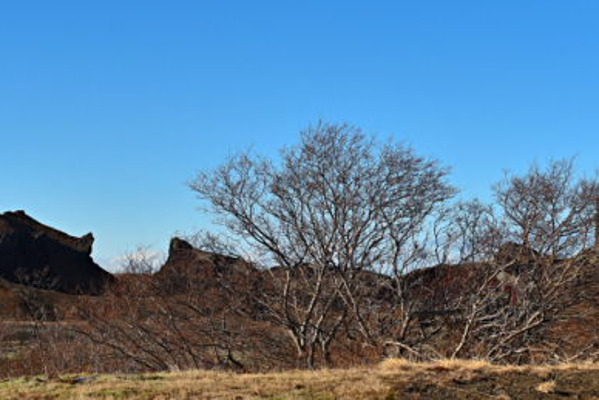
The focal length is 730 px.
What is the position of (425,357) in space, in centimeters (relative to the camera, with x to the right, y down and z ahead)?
(264, 331, 1504)

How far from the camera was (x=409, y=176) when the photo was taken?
18621 millimetres

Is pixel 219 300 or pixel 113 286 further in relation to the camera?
pixel 113 286

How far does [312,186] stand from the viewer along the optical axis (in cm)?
1879

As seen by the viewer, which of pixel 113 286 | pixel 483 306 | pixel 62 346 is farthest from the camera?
pixel 113 286

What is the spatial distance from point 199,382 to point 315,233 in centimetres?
834

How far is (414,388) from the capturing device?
1036 cm

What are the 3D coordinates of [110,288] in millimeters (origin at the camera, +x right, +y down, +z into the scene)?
(-6952, 3283, 27216)

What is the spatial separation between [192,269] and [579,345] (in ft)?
36.5

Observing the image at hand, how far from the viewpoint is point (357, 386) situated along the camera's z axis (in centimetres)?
1038

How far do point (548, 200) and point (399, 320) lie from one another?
5296 millimetres

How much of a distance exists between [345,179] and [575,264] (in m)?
6.70

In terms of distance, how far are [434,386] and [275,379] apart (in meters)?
2.50

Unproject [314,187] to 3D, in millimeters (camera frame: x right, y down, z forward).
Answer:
(390, -295, 18790)

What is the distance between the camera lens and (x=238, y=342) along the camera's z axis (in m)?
19.4

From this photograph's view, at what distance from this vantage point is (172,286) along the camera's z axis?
22.6 m

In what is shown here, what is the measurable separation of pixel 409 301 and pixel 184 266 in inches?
301

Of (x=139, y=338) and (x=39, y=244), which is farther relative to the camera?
(x=39, y=244)

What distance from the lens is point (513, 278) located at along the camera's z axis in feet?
60.5

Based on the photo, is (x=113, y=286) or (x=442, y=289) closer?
(x=442, y=289)

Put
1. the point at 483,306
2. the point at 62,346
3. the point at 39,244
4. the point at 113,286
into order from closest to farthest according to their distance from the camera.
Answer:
the point at 483,306, the point at 62,346, the point at 113,286, the point at 39,244

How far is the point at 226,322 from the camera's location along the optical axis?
64.3ft

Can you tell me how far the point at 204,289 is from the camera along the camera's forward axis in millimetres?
20462
